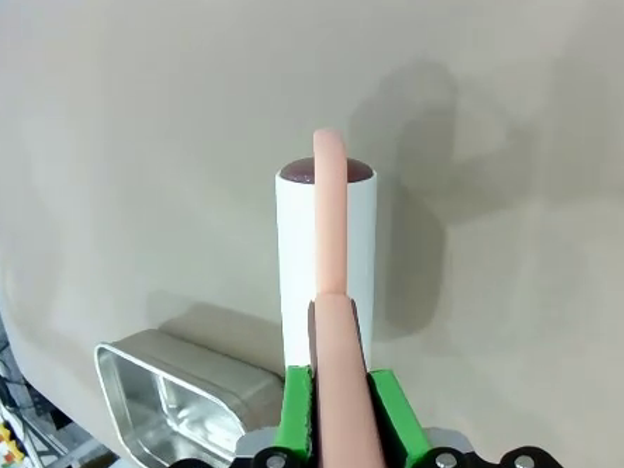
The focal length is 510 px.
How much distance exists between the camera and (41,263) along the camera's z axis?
0.57m

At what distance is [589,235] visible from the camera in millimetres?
198

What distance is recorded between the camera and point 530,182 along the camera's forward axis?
0.686 feet

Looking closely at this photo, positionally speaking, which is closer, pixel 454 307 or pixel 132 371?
pixel 454 307

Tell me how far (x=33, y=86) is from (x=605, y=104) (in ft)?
1.71

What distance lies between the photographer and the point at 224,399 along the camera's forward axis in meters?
0.30

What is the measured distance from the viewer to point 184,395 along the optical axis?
1.428ft

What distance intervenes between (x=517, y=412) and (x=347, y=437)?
166 millimetres

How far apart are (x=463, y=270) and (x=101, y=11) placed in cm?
34.1

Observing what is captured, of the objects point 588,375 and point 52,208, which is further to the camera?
point 52,208

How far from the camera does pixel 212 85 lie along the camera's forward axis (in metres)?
0.31

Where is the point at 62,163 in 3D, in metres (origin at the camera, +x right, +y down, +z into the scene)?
(-0.249, -0.072, 0.465)

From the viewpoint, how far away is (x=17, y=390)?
5.228 feet

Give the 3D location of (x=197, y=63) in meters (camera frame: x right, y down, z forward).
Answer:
(-0.075, -0.110, 0.314)

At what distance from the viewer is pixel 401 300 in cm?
26.7

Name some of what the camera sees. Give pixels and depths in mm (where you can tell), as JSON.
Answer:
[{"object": "table", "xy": [585, 197], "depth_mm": 195}, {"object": "lint roller", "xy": [325, 255], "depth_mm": 179}, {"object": "pan", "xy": [179, 395]}]

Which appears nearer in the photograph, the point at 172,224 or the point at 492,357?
the point at 492,357

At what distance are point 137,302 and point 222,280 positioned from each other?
13.2 cm
